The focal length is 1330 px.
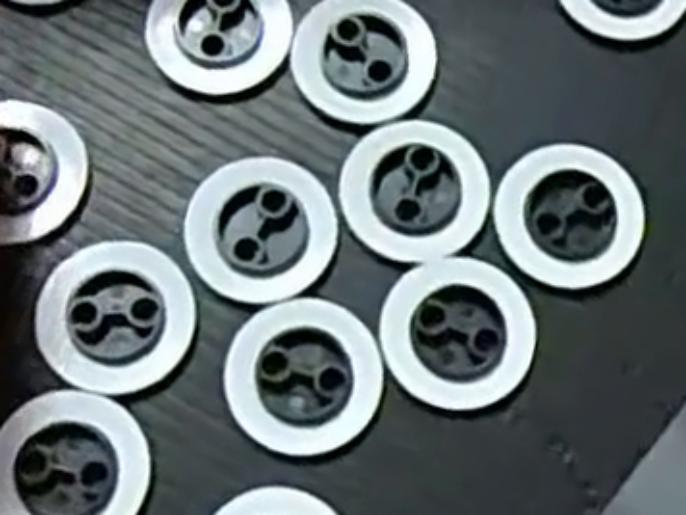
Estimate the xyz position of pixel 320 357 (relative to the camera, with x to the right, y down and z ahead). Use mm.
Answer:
(-4, 18, 242)

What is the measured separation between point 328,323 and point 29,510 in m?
0.061

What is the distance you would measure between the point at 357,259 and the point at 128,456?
0.179 ft

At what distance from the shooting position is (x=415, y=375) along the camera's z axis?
24.2cm

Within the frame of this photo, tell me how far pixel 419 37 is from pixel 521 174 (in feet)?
0.115

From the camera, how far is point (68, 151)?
257 millimetres

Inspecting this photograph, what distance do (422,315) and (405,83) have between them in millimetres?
47

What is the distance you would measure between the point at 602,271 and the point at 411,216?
0.037m

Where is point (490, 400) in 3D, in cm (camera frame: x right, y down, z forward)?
(2.7, 2.6, 24.0)

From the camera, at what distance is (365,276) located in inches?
9.80

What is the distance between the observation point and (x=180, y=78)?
261mm

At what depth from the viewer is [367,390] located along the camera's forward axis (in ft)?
0.789

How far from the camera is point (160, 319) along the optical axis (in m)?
0.245

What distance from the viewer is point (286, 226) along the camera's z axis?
25.0 cm

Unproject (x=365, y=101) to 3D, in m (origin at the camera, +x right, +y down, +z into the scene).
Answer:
(0.004, -0.030, 0.258)

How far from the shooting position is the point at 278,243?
0.249m

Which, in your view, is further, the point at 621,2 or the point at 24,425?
the point at 621,2

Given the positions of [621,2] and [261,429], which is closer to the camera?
[261,429]

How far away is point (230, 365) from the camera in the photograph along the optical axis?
242 mm
